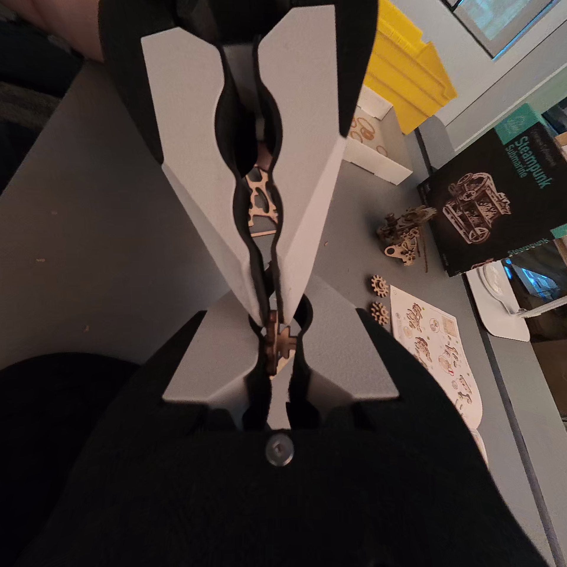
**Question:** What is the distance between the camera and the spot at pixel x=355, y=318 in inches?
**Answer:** about 4 inches

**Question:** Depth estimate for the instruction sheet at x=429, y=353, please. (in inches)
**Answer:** about 12 inches

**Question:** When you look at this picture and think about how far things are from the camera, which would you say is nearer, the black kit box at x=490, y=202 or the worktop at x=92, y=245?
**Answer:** the worktop

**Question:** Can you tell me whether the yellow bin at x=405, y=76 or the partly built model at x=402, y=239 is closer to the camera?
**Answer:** the partly built model

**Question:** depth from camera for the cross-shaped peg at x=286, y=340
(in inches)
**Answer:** about 3 inches

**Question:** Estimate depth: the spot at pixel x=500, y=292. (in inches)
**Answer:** about 18 inches

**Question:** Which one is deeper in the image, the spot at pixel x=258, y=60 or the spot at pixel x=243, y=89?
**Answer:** the spot at pixel x=243, y=89

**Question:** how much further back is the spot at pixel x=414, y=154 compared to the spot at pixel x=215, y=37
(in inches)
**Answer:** about 17 inches

